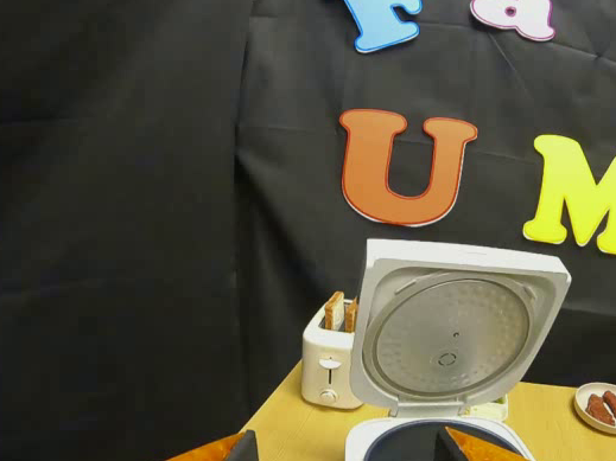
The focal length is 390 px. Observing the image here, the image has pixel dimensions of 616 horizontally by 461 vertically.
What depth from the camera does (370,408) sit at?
22.97 inches

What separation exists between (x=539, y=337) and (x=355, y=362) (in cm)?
20.4

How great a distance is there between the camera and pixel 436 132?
0.778 metres

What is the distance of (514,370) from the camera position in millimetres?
356

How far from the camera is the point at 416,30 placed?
756 millimetres

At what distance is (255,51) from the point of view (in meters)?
0.819

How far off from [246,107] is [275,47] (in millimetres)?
185

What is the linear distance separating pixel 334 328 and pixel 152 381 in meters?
0.428

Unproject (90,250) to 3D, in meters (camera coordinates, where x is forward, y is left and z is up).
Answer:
(0.594, 0.387, -0.026)

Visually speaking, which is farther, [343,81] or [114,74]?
[343,81]

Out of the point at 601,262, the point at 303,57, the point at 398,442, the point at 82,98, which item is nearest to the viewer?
the point at 398,442

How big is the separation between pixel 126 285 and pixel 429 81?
2.605 feet

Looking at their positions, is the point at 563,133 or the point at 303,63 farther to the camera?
the point at 303,63

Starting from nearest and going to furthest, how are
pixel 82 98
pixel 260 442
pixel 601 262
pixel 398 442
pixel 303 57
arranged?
pixel 398 442 < pixel 260 442 < pixel 82 98 < pixel 601 262 < pixel 303 57

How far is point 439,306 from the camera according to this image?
33.5cm

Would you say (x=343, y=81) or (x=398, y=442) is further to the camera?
(x=343, y=81)

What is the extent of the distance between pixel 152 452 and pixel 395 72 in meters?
1.142

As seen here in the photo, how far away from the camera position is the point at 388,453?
0.346 metres

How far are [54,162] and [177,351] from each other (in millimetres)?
510

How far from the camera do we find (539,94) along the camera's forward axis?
69.2 cm

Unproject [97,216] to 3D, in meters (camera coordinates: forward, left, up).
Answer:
(0.599, 0.373, 0.040)

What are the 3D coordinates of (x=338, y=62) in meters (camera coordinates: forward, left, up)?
(0.814, -0.057, 0.454)

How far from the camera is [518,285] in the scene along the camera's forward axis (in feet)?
1.040
